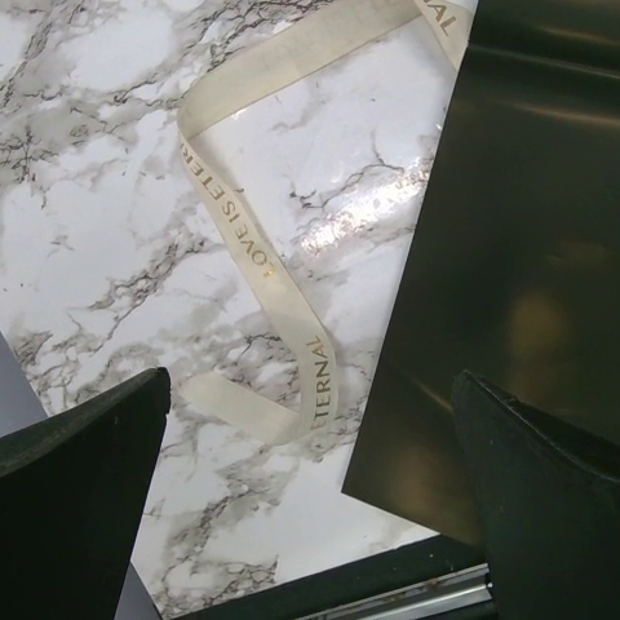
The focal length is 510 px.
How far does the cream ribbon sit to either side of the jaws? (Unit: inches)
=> 0.3 inches right
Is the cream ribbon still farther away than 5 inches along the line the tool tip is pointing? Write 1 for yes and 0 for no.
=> 1
